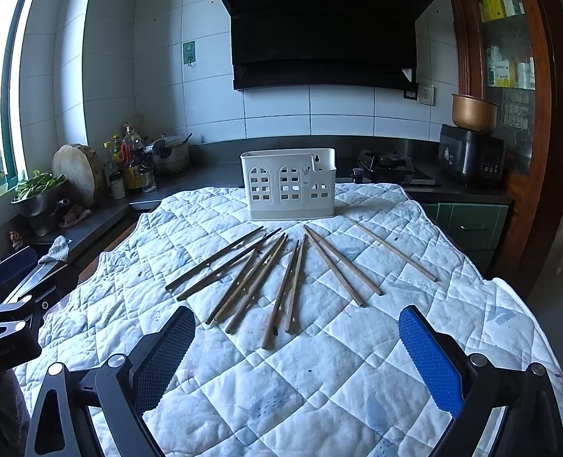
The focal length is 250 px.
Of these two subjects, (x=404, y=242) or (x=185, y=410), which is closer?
(x=185, y=410)

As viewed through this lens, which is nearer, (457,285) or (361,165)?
(457,285)

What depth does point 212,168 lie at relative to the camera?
118.9 cm

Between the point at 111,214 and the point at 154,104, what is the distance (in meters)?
0.766

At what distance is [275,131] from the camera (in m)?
1.221

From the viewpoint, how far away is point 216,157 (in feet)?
4.150

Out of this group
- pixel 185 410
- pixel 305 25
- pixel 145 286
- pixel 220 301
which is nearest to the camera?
pixel 185 410

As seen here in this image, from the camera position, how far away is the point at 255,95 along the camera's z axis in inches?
44.70

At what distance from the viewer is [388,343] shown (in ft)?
0.794

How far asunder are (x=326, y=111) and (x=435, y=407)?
1251 millimetres

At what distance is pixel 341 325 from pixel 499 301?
9.42 inches

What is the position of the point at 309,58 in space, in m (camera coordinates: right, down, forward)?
(0.115, -0.781, 0.956)

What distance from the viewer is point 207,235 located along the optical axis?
51.2cm

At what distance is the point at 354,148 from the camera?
119.7cm

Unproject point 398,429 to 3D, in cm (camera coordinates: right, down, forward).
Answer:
(10.0, 17.5, 14.9)

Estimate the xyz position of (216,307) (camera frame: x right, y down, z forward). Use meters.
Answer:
(-0.084, 0.101, 0.306)

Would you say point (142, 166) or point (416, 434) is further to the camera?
point (142, 166)

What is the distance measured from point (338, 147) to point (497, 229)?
86.5 cm

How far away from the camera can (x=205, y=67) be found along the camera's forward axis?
42.09 inches

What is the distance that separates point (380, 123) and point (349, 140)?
0.641 ft

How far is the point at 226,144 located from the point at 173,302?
1.066 metres

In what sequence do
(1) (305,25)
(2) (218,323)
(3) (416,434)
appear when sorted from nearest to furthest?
(3) (416,434) → (2) (218,323) → (1) (305,25)

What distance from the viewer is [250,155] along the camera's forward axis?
536mm
